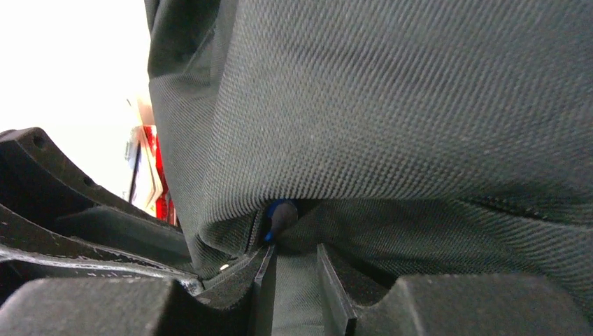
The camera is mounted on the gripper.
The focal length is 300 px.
Between the point at [334, 170] and the point at [97, 193], the one more in the foreground is the point at [334, 170].
Between the point at [334, 118] and the point at [300, 218], the one more in the foreground is the point at [334, 118].
The range from the camera to the point at [229, 82] is 9.2 centimetres.
Looking through the camera, the point at [89, 232] is about 17.5 centimetres away.
distance from the point at [334, 170] to the point at [89, 232] is roughly 16.7 centimetres
The camera is separated from the point at [503, 267] by 9.1 centimetres.
The vector from the point at [503, 267] to the point at [334, 118] has a length of 6.9 centimetres.
